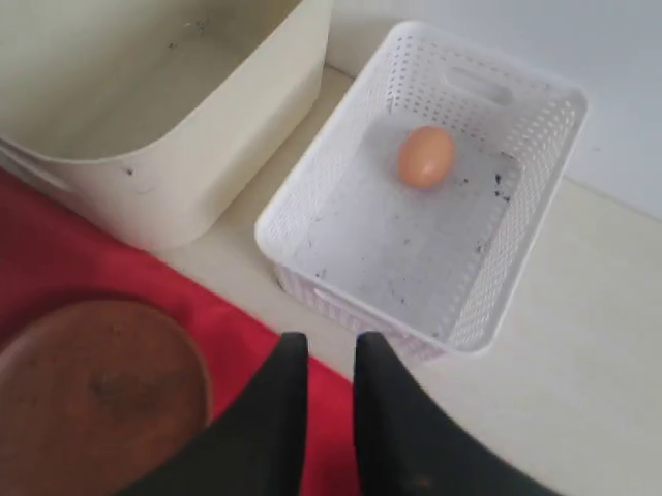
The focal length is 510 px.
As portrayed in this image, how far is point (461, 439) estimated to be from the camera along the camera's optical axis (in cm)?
7.5

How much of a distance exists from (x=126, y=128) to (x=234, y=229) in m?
0.13

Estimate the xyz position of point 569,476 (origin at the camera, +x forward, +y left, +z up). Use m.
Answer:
(0.327, -0.153, -0.158)

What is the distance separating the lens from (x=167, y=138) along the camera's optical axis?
0.25 m

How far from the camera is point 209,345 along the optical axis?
342 mm

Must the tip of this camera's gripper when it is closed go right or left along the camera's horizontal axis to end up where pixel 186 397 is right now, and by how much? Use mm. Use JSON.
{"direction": "left", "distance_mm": 89}

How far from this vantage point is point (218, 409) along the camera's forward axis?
0.33 metres

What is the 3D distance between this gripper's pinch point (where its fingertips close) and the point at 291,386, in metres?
0.03

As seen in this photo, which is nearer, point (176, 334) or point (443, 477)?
point (443, 477)

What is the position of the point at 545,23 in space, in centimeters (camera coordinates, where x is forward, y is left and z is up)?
(32.7, -13.8, 13.0)

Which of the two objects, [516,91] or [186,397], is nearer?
[186,397]

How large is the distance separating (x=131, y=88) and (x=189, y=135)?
7.96 inches

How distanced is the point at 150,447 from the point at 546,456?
0.818 feet

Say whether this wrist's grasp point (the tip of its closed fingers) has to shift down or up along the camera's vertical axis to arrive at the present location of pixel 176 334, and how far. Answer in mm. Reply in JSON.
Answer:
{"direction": "down", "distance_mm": 38}

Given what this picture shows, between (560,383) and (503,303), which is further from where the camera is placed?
(560,383)

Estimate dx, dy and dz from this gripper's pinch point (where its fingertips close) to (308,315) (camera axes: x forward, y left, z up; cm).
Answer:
(24.0, 1.4, -3.0)

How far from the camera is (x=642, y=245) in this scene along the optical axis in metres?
0.40

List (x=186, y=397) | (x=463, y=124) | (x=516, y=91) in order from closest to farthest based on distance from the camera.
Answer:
(x=186, y=397) → (x=516, y=91) → (x=463, y=124)

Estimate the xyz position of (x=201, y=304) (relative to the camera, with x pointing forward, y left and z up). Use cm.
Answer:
(35.3, 8.8, -5.3)

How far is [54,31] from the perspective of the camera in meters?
0.37

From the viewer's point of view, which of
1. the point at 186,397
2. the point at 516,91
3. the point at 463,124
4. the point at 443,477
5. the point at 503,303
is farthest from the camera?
the point at 463,124

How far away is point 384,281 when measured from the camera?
37.3 cm

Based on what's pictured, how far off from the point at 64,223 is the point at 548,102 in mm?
358

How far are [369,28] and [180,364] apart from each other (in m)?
0.29

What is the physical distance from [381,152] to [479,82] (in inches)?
3.61

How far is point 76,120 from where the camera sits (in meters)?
0.41

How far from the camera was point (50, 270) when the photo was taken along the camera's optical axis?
0.36m
